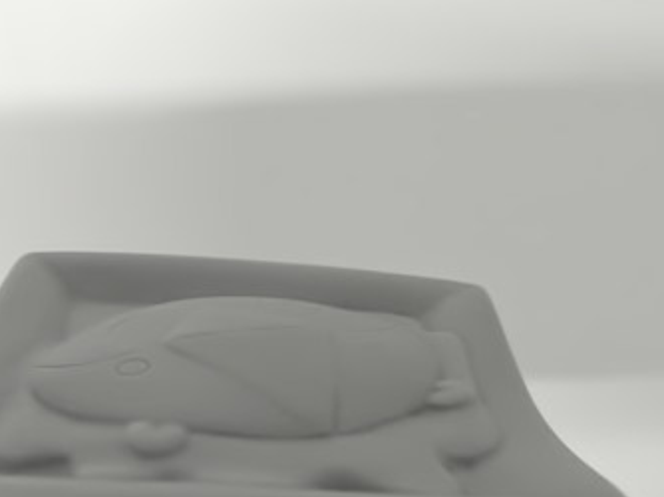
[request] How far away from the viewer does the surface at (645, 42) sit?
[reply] 19.2 cm
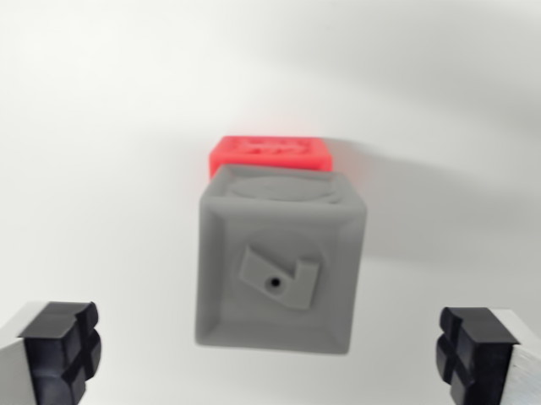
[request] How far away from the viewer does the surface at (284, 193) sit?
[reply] 15.5 cm
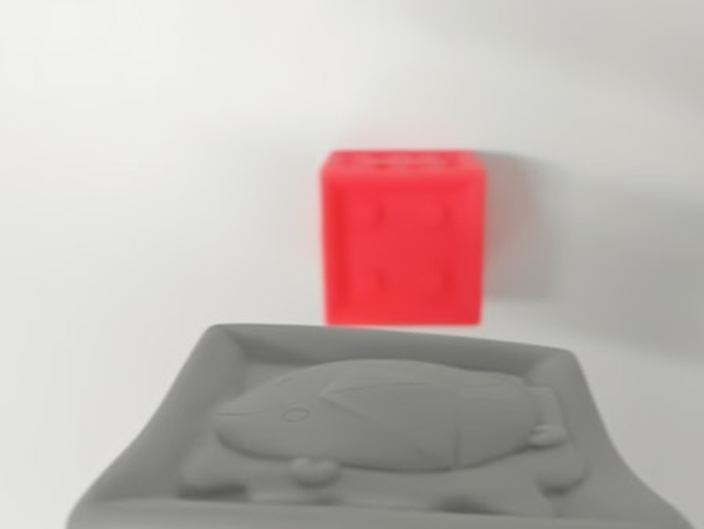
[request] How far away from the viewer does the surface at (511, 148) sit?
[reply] 30.2 cm
